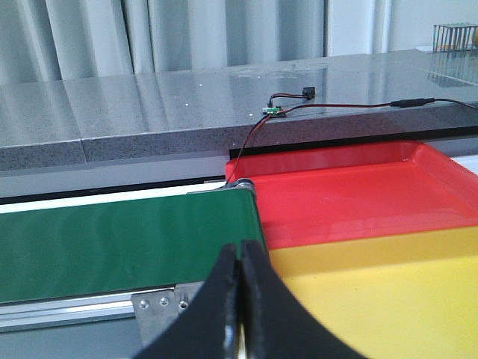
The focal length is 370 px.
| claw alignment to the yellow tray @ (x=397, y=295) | right 146 mm; down 161 mm |
